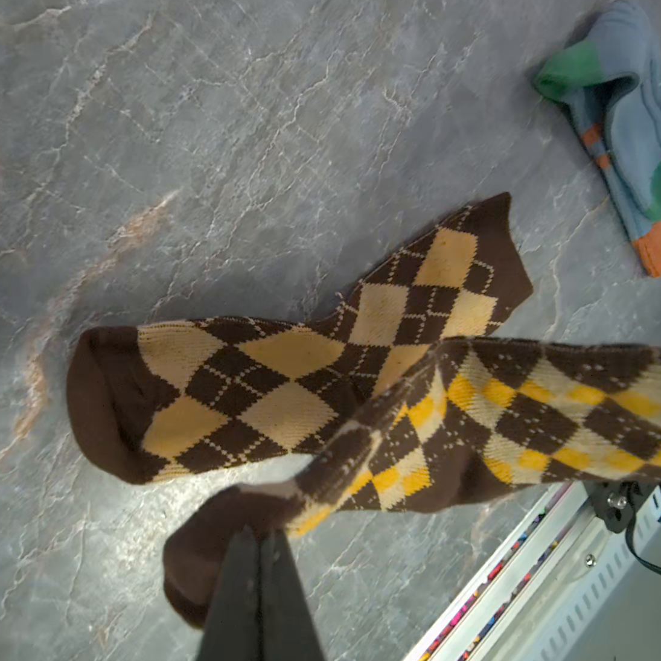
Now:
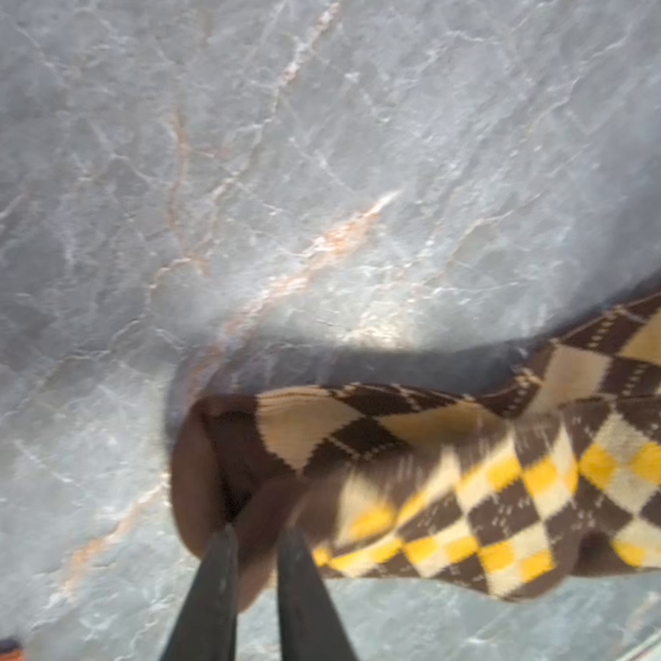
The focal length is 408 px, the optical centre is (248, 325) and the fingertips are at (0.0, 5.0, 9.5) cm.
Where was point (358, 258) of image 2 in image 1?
[156, 240]
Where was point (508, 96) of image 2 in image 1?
[249, 120]
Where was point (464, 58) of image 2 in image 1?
[209, 96]
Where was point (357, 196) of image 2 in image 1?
[145, 195]
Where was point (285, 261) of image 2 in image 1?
[95, 246]
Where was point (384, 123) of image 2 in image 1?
[156, 142]
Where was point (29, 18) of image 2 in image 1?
out of view
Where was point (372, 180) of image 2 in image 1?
[156, 183]
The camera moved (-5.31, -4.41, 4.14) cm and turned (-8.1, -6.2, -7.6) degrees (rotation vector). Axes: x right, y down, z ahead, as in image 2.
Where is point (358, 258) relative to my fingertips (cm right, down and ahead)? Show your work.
Match in image 1: (156, 240)
Lens distortion: small
Without the rotation = (156, 240) rotated by (8.1, 6.2, 7.6) degrees = (215, 171)
Shift in x = 215 - 358 = -143 px
Pixels from centre = 215 - 248 = -33 px
Depth = (focal length * move right - pixels from centre * move ahead) / shift = (408 * (-5.31) - (-33) * 4.14) / (-143) = (-2166.48 - (-136.62)) / (-143) = -2029.86 / (-143) = 14.2 cm
Right of the camera = (x - centre x) * depth / focal length = (358 - 248) * 14.2 / 408 = 3.8 cm
Down from the camera = (y - centre y) * depth / focal length = (258 - 325) * 14.2 / 408 = -2.3 cm
From the fingertips = (right, down, depth) - fingertips = (3.8, -2.3, 14.2) - (0.0, 5.0, 9.5) = (3.8, -7.3, 4.7) cm
Between the fingers? no
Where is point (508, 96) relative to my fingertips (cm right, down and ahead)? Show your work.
Match in image 1: (249, 120)
Lens distortion: small
Without the rotation = (249, 120) rotated by (8.1, 6.2, 7.6) degrees = (329, 44)
Shift in x = 329 - 508 = -179 px
Pixels from centre = 329 - 248 = 81 px
Depth = (focal length * move right - pixels from centre * move ahead) / shift = (408 * (-5.31) - 81 * 4.14) / (-179) = (-2166.48 - 335.34) / (-179) = -2501.82 / (-179) = 14.0 cm
Right of the camera ~ 8.9 cm
Down from the camera ~ -7.3 cm
From the fingertips = (right, down, depth) - fingertips = (8.9, -7.3, 14.0) - (0.0, 5.0, 9.5) = (8.9, -12.3, 4.5) cm
Between the fingers? no
